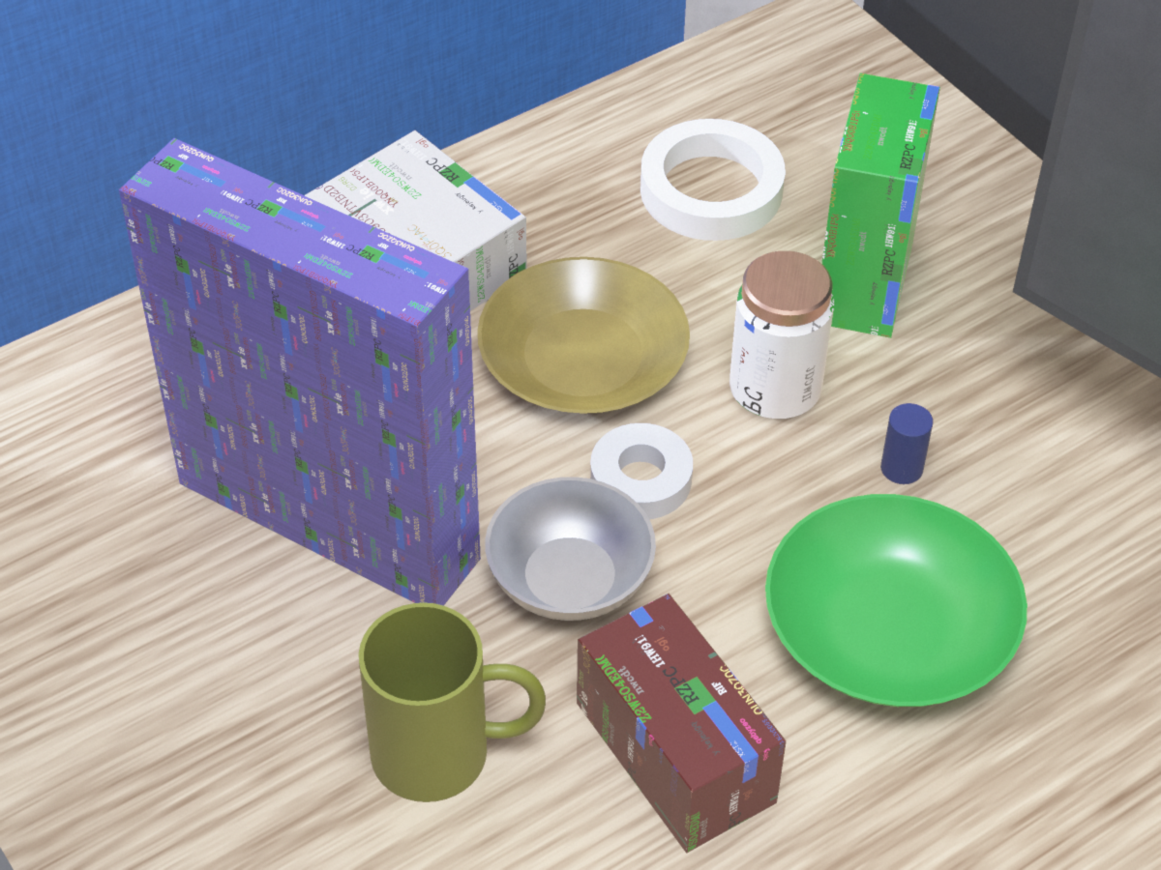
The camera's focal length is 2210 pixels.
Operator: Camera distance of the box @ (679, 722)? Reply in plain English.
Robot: Along the camera's viewing axis, the box @ (679, 722) is 1.30 meters out.
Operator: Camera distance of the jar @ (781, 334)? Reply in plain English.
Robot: Along the camera's viewing axis, the jar @ (781, 334) is 1.47 meters out.
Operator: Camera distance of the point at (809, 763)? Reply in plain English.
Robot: Along the camera's viewing axis, the point at (809, 763) is 1.37 meters out.
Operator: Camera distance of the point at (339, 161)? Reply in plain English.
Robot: Along the camera's viewing axis, the point at (339, 161) is 1.96 meters out.
